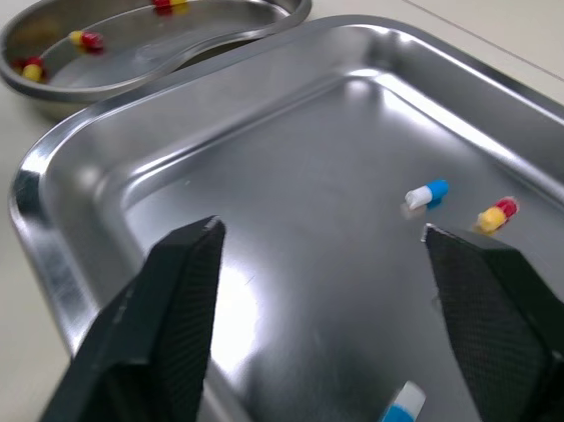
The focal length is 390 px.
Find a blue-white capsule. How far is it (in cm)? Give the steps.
Location: (437, 189)
Endpoints: (406, 203), (448, 185)
Apparent span = √((448 - 406)² + (203 - 185)²) = 46 px
True span ≈ 2.0 cm
Depth = focal length × true span / apparent span = 390 × 2.0 / 46 = 17.0 cm
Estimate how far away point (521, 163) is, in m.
0.188
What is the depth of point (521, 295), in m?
0.065
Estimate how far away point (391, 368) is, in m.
0.128
